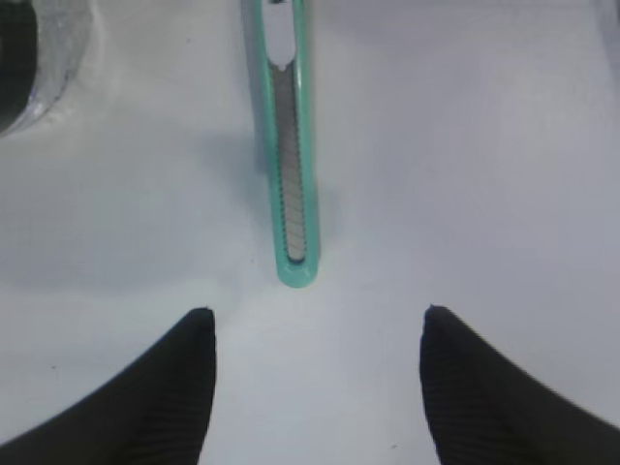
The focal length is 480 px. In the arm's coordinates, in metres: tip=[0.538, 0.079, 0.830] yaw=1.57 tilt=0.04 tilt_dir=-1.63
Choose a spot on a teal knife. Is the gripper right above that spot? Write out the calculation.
Teal knife: at (292, 145)
Where the gripper would land: (323, 254)
Error right in the image ≈ -0.011 m
Error up in the image ≈ 0.039 m
Image right, in the arm's axes = (cos(yaw), sin(yaw)) = (cos(1.57), sin(1.57)) = (0.001, 1.000)
Image up, in the arm's axes = (-sin(yaw), cos(yaw)) = (-1.000, 0.001)
Move = error right * image right + error up * image up = -0.011 * (0.001, 1.000) + 0.039 * (-1.000, 0.001) = (-0.039, -0.011) m
New position = tip + move = (0.538, 0.079) + (-0.039, -0.011) = (0.499, 0.068) m
Distance to move = sqrt((-0.039)^2 + (-0.011)^2) = 0.041 m
Lined up (within 0.02 m)? 0.041 >= 0.02, so no
